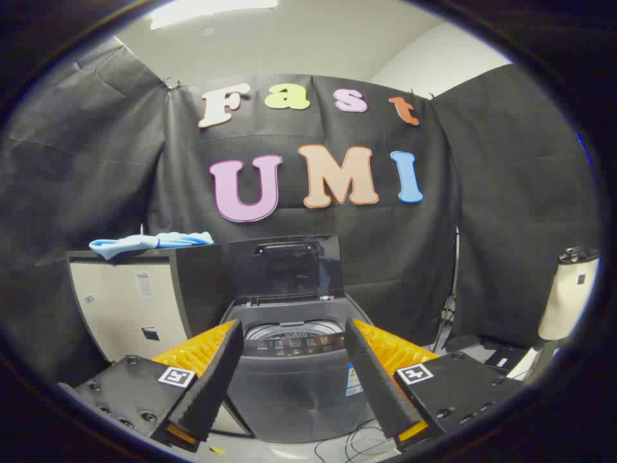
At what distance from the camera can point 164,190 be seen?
79.4cm

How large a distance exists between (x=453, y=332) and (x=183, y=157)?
1.852 m

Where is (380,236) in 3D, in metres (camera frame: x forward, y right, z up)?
(0.895, 0.317, -0.022)

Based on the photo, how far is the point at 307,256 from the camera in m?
0.627

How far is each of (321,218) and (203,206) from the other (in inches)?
20.09

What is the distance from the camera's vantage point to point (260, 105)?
844 millimetres

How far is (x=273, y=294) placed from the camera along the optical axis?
61.9 centimetres

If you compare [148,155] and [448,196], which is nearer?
[148,155]

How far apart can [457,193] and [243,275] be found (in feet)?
3.779

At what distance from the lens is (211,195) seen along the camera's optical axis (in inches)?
32.83

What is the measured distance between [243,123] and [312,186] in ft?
1.600

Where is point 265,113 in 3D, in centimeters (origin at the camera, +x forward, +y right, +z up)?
(84.6, -19.5, 65.1)

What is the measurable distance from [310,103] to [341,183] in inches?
20.19

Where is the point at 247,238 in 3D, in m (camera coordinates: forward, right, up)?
(0.843, -0.250, -0.031)

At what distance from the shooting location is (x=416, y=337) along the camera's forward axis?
930 mm

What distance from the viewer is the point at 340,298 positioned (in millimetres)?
598

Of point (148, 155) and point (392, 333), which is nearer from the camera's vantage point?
point (148, 155)

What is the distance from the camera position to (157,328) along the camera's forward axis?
0.340 m

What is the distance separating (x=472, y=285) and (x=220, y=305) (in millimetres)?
1165

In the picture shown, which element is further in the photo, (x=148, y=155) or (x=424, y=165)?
(x=424, y=165)

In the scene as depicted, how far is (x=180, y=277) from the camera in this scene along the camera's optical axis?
0.342 m
